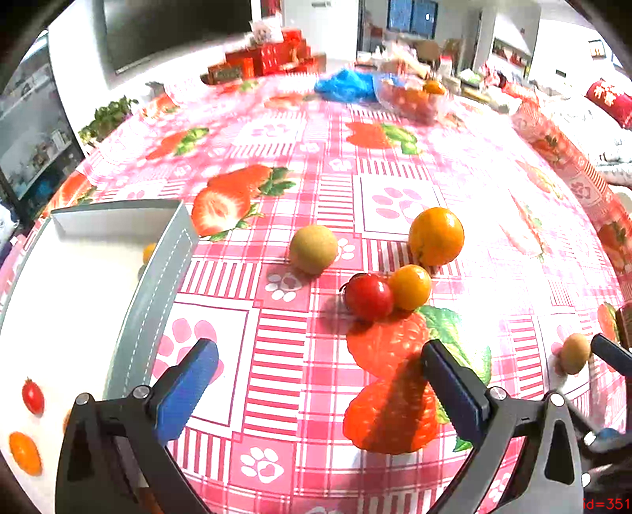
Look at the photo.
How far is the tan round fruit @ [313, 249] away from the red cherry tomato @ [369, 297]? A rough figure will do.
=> 4 cm.
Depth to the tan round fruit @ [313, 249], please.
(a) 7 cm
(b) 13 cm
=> b
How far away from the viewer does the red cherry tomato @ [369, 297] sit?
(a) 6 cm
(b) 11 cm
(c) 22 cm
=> b
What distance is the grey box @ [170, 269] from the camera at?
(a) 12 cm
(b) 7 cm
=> a
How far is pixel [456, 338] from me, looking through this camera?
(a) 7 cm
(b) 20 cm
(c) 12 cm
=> c
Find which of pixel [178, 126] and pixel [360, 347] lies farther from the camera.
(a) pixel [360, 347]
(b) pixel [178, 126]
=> b
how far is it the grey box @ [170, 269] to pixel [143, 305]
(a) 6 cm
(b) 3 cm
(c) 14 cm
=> b
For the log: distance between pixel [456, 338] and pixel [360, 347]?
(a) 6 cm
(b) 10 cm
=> a
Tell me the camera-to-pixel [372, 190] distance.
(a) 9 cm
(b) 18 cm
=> b
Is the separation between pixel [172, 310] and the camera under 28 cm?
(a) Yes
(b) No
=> a
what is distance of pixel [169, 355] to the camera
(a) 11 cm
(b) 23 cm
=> a
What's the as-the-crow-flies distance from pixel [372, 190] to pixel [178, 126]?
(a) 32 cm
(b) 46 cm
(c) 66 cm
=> a
